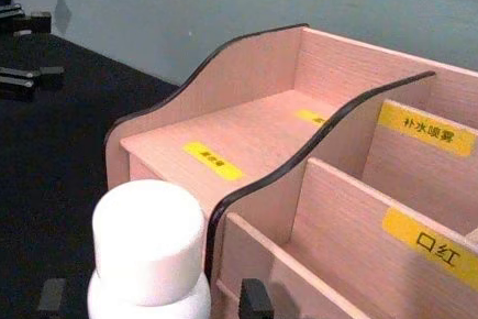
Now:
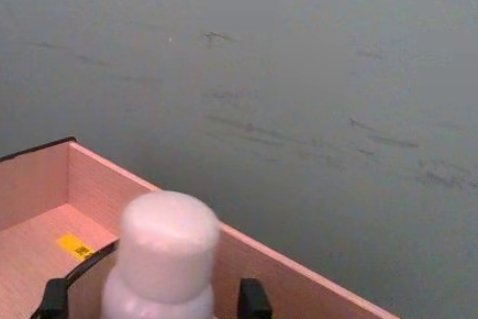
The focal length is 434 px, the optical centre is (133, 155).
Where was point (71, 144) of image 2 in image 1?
[305, 29]
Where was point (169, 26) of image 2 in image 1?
out of view
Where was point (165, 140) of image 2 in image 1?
[393, 31]
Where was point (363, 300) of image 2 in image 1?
out of view
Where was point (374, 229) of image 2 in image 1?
out of view
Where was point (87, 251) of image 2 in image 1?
[324, 121]
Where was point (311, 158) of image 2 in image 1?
out of view
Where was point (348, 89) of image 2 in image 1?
out of view
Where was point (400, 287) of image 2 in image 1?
out of view
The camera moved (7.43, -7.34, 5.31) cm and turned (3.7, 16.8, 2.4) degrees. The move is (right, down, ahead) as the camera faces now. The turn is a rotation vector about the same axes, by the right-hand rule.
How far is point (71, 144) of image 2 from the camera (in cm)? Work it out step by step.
Same point in image 1: (305, 29)
Lens distortion: small
With the camera's turn undone = (305, 29) rotated by (-3.7, -16.8, -2.4) degrees = (164, 62)
Disparity in x = 164 - 71 = 93 px
Pixels from centre = 164 - 133 = 31 px
Depth = (focal length × move right - pixels from centre × move ahead) / disparity = (434 × 7.43 - 31 × 5.31) / 93 = (3224.62 - 164.61) / 93 = 3060.01 / 93 = 32.9 cm
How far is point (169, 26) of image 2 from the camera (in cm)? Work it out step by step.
Same point in image 1: out of view, so can't triangulate
Depth ≈ 32.7 cm
